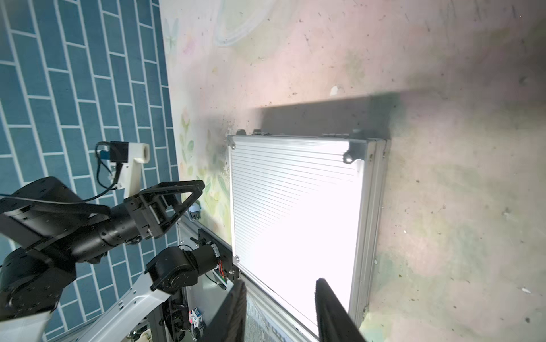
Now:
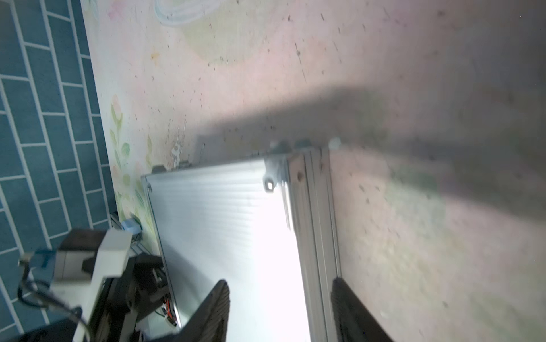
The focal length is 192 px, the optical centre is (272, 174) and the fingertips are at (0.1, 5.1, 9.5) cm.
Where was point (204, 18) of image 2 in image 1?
[247, 35]
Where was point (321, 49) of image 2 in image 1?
[320, 33]
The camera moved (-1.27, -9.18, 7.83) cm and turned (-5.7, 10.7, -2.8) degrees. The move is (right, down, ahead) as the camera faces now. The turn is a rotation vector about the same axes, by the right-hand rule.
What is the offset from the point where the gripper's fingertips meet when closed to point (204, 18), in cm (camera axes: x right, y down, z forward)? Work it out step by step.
Same point in image 1: (247, 35)
Lens distortion: small, but non-square pixels can throw off triangulation
Estimated depth ≈ 20.6 cm
Right of the camera ≈ -7.4 cm
Down from the camera ≈ -15.7 cm
Offset = (right, down, depth) - fingertips = (-7.4, -15.7, 20.6) - (0.1, 5.1, 9.5) = (-7.5, -20.8, 11.1) cm
Between the fingers? no
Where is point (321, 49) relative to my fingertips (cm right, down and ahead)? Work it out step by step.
Same point in image 1: (320, 33)
Lens distortion: small, but non-square pixels can throw off triangulation
Estimated depth ≈ 14.5 cm
Right of the camera ≈ 3.7 cm
Down from the camera ≈ -8.8 cm
Offset = (right, down, depth) - fingertips = (3.7, -8.8, 14.5) - (0.1, 5.1, 9.5) = (3.6, -13.9, 5.0) cm
Between the fingers? no
